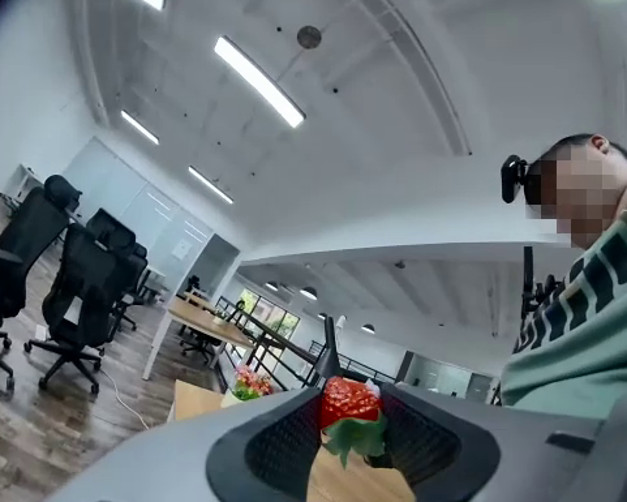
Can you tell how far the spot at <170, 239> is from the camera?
Around 4.475 meters
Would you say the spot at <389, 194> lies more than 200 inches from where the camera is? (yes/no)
No
